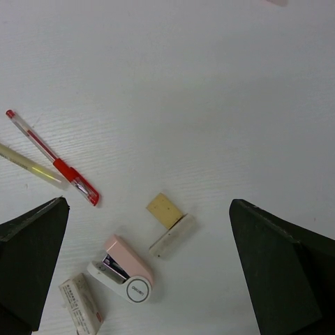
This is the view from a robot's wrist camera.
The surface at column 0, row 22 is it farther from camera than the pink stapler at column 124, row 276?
yep
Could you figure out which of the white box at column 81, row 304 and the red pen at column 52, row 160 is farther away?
the red pen
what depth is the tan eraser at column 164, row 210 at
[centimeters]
~27.6 centimeters
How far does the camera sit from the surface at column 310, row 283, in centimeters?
~7.8 centimeters
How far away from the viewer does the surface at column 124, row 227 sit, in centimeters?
~28.3 centimeters
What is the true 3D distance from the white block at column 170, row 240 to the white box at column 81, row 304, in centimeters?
~10.0 centimeters
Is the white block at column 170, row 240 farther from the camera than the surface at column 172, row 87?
nope
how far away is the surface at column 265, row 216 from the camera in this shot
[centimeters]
~11.4 centimeters
